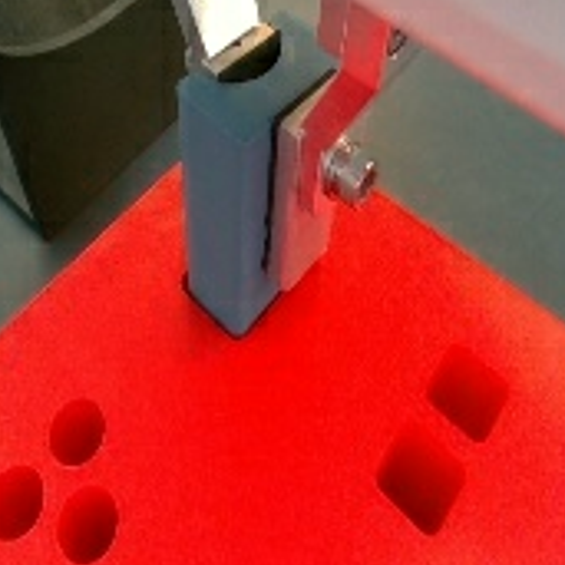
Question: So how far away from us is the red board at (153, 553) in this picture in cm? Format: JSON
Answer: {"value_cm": 11.9}

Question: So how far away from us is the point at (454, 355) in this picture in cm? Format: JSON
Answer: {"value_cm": 15.5}

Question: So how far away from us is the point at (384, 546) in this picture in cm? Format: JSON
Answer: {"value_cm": 12.3}

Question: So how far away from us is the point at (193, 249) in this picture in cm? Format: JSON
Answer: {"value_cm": 14.9}

